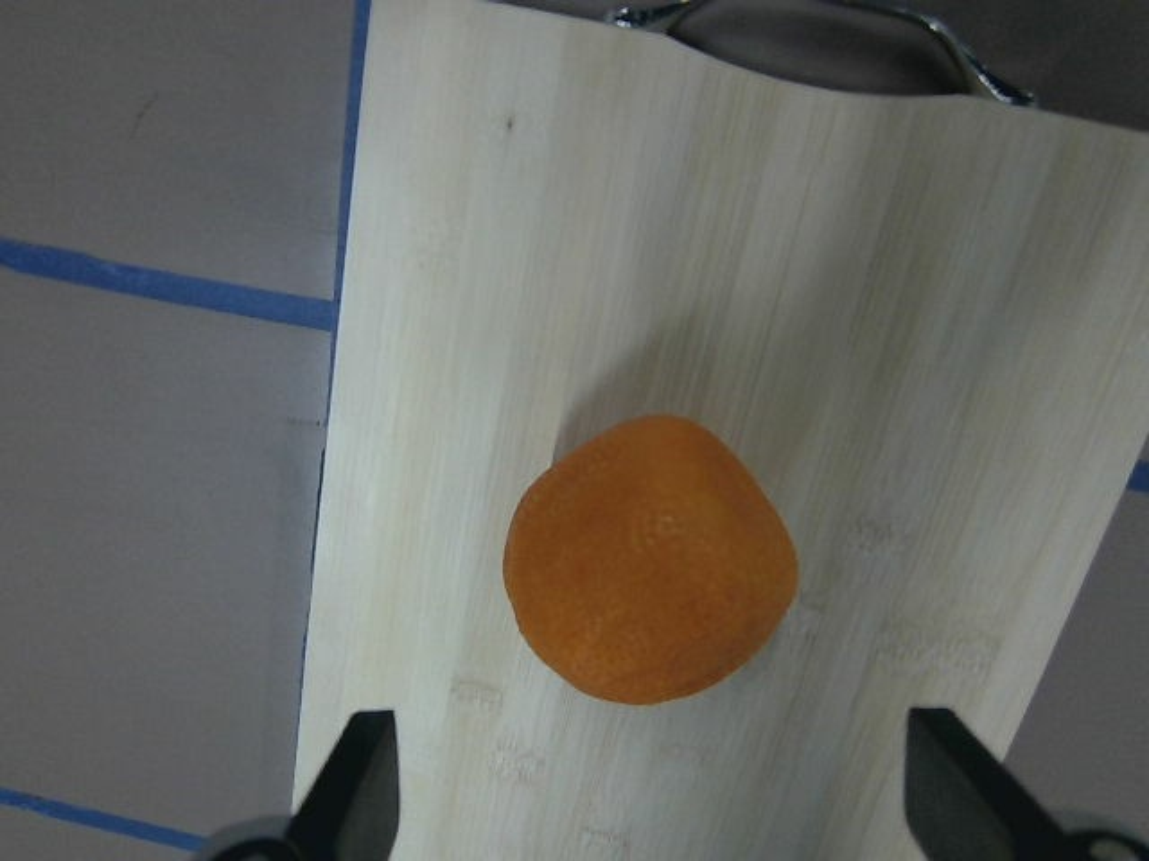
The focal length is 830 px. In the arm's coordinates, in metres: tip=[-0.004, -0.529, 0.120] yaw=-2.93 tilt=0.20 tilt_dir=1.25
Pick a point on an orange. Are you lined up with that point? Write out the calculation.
Orange: at (652, 564)
Spot straight below the gripper: (649, 625)
Gap right in the image ≈ 0.000 m
Gap up in the image ≈ 0.015 m
Image right, in the arm's axes = (cos(yaw), sin(yaw)) = (cos(-2.93), sin(-2.93)) = (-0.978, -0.210)
Image up, in the arm's axes = (-sin(yaw), cos(yaw)) = (0.210, -0.978)
Move = gap right × image right + gap up × image up = 0.000 × (-0.978, -0.210) + 0.015 × (0.210, -0.978) = (0.003, -0.015) m
New position = tip + move = (-0.004, -0.529) + (0.003, -0.015) = (-0.001, -0.544) m
Length of the move = √(0.003² + (-0.015)²) = 0.015 m
Lined up (within 0.02 m)? 0.015 < 0.02, so yes
